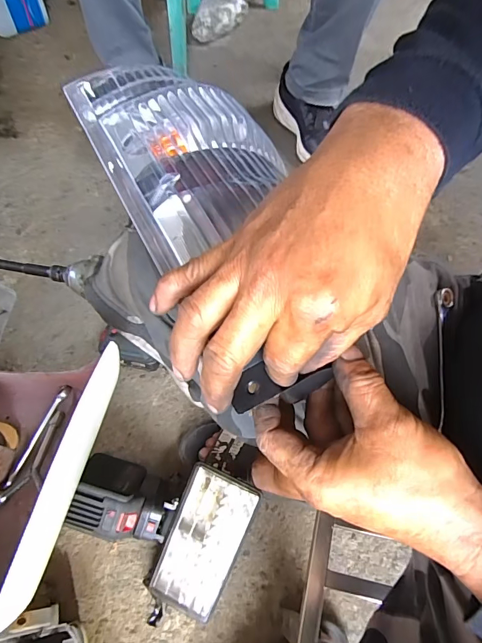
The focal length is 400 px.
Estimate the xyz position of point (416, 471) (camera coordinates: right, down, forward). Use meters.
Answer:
(0.092, 0.082, 0.199)

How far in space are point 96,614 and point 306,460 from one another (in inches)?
21.51

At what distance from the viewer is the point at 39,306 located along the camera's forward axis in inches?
32.65

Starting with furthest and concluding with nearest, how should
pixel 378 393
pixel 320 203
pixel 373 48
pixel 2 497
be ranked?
pixel 373 48, pixel 2 497, pixel 378 393, pixel 320 203

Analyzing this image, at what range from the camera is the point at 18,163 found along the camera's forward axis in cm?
105.6

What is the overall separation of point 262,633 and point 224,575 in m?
0.116

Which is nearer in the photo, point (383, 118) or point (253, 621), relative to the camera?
point (383, 118)

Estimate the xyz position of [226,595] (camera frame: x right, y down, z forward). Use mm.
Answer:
(-22, 429, 553)

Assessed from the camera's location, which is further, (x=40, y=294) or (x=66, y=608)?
(x=40, y=294)

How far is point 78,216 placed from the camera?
96.5 cm

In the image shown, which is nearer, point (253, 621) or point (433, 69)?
point (433, 69)

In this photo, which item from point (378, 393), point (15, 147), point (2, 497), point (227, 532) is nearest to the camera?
point (378, 393)

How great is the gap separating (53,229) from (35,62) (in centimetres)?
65.6

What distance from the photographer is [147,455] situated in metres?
0.663

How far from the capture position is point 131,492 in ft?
1.742

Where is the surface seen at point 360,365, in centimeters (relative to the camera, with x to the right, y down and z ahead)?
(7.3, 3.1, 24.1)

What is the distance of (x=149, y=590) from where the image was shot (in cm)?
54.2

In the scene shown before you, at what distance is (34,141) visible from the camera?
110.2 centimetres

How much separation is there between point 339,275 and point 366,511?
5.04 inches

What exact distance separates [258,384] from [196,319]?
66 millimetres

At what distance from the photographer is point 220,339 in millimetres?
204

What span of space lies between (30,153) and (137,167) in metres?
0.931

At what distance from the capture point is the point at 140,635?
1.712 ft
